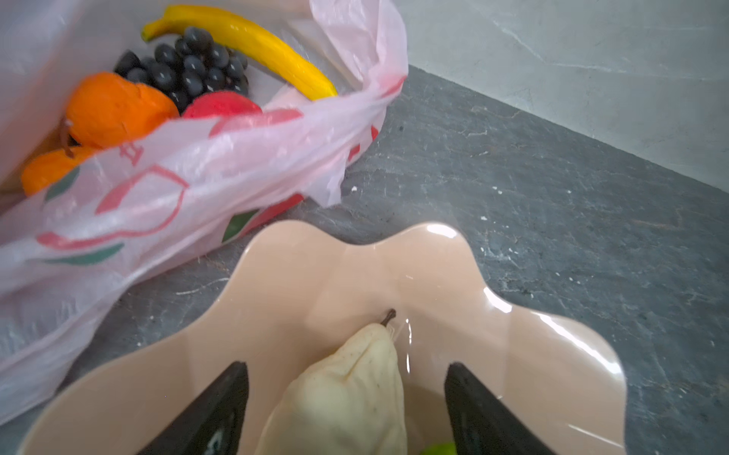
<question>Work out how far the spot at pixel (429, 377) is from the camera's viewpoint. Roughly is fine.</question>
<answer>About 160 mm</answer>
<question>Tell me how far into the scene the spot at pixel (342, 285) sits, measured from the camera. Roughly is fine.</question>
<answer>About 152 mm</answer>
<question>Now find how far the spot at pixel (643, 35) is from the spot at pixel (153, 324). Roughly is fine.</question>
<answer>About 624 mm</answer>
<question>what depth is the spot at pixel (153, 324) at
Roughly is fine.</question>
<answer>About 158 mm</answer>
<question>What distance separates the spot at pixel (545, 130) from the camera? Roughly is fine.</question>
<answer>About 393 mm</answer>
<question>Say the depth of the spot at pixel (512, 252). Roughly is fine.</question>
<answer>About 248 mm</answer>
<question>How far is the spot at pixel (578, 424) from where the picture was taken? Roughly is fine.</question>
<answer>About 130 mm</answer>
